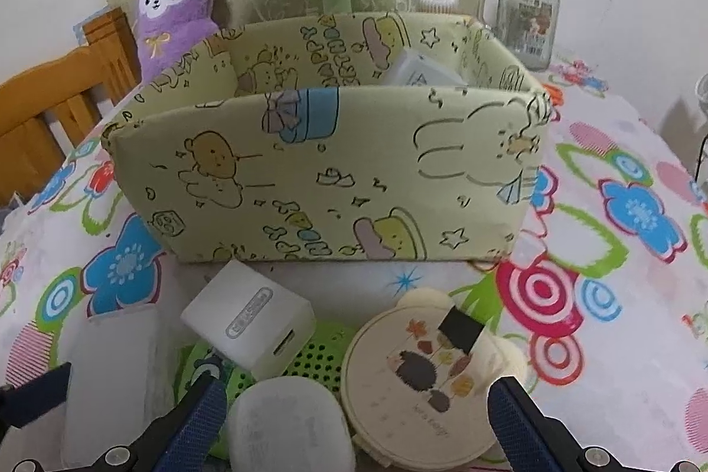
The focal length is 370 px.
Prompt: From where this photo was taken, how far away is the white charger plug at x=250, y=329?
Response: 5.5 in

Prompt: For my lab report, what is the width of the white charger plug at x=250, y=329?
Response: 2.0 in

Prompt: Which one is closer up, the white rounded case at x=291, y=453 or the purple plush toy at x=170, y=13?
Response: The white rounded case

Prompt: In the actual world, the yellow-green fabric box at x=323, y=172 is how far from the white rounded case at x=291, y=453?
Response: 4.2 in

